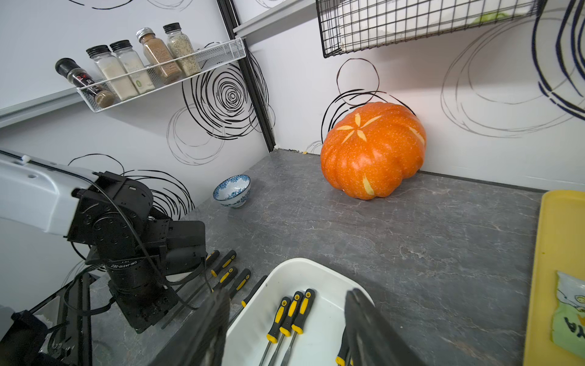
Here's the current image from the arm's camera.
I'm teleoperating. How do I nudge the gripper in its own frame to get to the black handle near [293, 310]? Give it in centimetres.

right 0.9 cm / down 22.2 cm / forward 14.0 cm

